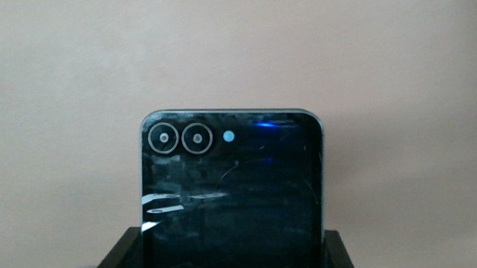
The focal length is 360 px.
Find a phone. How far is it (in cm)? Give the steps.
Pixel: (233, 227)
Opposite edges: (142, 215), (321, 213)
Apparent size = √((321 - 142)² + (215 - 213)²) = 179 px
Actual size ≈ 7.9 cm
Depth = focal length × actual size / apparent size = 360 × 7.9 / 179 = 15.9 cm
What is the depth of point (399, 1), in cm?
30.2
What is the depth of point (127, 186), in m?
0.298
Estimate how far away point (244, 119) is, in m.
0.162
